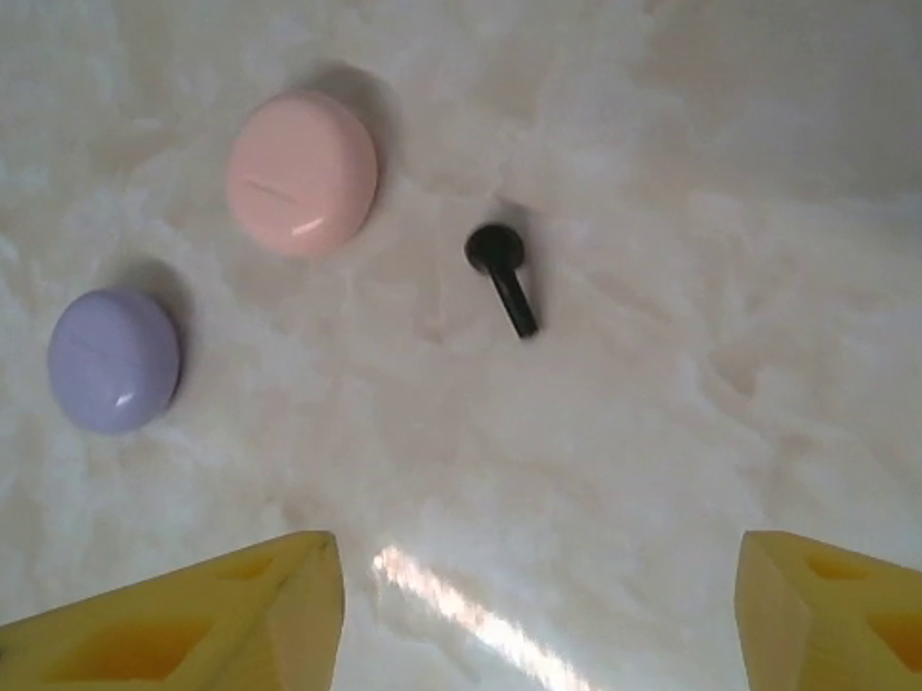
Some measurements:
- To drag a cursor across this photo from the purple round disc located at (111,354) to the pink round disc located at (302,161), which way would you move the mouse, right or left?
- right
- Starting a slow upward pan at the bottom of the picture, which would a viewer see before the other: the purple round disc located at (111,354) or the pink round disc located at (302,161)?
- the purple round disc
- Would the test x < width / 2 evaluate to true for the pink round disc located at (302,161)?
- yes
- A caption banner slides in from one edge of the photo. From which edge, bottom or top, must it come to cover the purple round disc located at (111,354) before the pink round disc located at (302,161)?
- bottom
